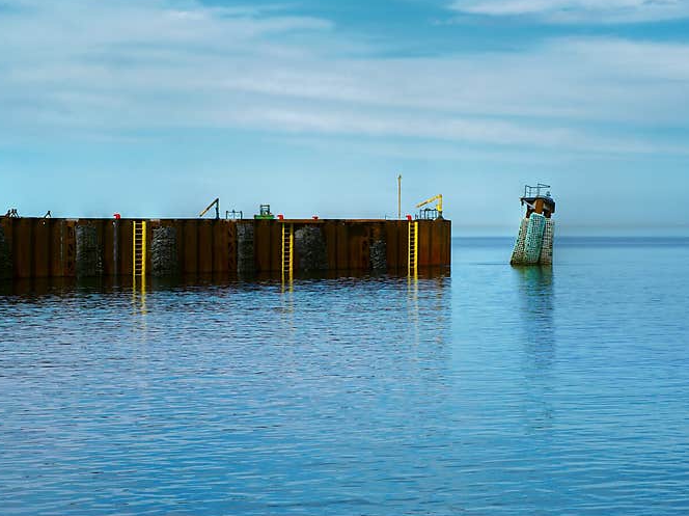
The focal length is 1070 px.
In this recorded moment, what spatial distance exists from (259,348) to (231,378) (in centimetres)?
857

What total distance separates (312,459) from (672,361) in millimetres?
21461

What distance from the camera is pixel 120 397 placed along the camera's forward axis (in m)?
29.0

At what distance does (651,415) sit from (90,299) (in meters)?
45.7

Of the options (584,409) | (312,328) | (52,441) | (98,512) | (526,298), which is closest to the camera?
(98,512)

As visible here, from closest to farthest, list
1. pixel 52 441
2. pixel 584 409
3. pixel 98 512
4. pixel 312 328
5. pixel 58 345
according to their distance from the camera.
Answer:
pixel 98 512 < pixel 52 441 < pixel 584 409 < pixel 58 345 < pixel 312 328

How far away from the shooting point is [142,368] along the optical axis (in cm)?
3526

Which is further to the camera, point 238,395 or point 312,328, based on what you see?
point 312,328

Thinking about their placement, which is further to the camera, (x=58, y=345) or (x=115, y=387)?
(x=58, y=345)

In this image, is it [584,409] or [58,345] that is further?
[58,345]

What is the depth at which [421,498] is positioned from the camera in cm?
1820

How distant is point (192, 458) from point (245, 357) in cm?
1714

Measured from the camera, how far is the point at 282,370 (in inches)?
1375

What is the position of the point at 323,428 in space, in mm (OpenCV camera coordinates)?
(-490, 3919, 24578)

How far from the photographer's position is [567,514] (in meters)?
17.3

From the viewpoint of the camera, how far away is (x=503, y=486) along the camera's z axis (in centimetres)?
1911

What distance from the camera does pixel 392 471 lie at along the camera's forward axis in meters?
20.2

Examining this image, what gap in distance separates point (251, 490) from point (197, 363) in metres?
18.1

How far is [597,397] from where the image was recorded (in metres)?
29.8

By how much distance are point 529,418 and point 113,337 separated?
77.7 ft

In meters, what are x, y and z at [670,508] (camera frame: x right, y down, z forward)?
(5.38, 4.12, 17.59)

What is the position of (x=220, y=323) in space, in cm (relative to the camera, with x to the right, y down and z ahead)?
(-598, 315, 5145)

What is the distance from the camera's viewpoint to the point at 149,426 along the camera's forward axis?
80.9ft
